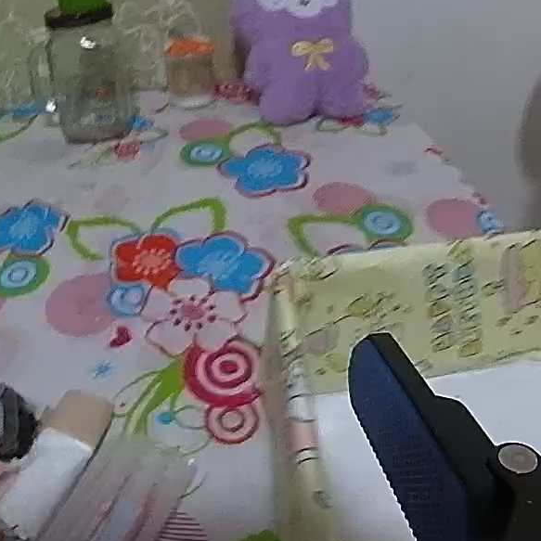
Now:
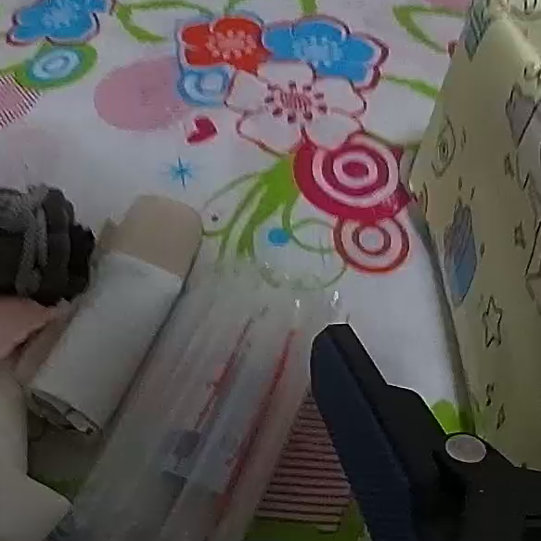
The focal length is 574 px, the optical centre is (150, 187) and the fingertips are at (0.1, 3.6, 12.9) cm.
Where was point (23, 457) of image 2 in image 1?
out of view
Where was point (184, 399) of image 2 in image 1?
[84, 522]
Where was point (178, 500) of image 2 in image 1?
out of view
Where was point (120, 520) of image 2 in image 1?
out of view
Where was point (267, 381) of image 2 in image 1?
[137, 513]
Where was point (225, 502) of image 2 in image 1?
out of view
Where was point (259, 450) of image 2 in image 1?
out of view
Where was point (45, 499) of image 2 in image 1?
out of view
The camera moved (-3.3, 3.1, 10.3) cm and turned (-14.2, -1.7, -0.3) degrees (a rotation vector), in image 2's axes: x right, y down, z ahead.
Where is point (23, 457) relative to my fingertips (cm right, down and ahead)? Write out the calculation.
Same point in image 1: out of view, so can't triangulate
Estimated depth ≈ 13.8 cm
Right of the camera ≈ -3.4 cm
Down from the camera ≈ 7.2 cm
Offset = (right, down, depth) − fingertips = (-3.4, 7.2, 13.8) − (0.1, 3.6, 12.9) = (-3.5, 3.6, 0.9) cm
Between the fingers? no
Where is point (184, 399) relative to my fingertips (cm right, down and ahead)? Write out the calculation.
Same point in image 1: (84, 522)
Lens distortion: too large to triangulate
Estimated depth ≈ 16.0 cm
Right of the camera ≈ 1.0 cm
Down from the camera ≈ 6.2 cm
Offset = (right, down, depth) − fingertips = (1.0, 6.2, 16.0) − (0.1, 3.6, 12.9) = (0.9, 2.6, 3.1) cm
Between the fingers? no
